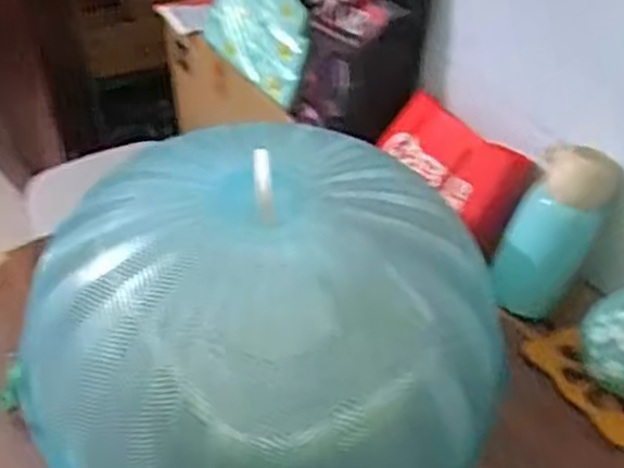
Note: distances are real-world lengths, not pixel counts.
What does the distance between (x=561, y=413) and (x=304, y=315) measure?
290 mm

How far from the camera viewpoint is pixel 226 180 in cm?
67.5

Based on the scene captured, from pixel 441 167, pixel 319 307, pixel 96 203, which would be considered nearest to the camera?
pixel 319 307

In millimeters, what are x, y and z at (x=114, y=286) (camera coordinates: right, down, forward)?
(-171, 45, 617)

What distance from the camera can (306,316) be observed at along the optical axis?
24.99 inches

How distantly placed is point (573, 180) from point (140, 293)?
0.448 metres

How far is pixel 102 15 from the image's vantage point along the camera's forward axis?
1306 mm

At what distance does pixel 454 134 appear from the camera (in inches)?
33.98

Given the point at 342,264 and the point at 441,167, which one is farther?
the point at 441,167

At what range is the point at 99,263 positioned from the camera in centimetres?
63.8

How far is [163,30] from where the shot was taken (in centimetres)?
124.0

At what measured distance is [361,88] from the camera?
98.4cm

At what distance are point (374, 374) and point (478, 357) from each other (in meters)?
0.100

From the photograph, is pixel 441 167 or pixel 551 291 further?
pixel 441 167

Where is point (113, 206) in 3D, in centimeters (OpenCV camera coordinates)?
(-19.0, -2.6, 68.0)

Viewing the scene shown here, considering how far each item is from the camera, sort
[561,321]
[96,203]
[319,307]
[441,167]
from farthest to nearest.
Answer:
[441,167], [561,321], [96,203], [319,307]

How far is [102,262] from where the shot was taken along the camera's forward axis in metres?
0.637

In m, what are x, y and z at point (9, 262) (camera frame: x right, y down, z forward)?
(-0.353, 0.033, 0.828)

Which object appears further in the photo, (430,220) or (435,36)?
(435,36)

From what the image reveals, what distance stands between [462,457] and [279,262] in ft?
0.827

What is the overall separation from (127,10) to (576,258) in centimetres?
98.6

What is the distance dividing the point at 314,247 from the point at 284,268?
3.3cm

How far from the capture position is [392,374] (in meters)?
0.646
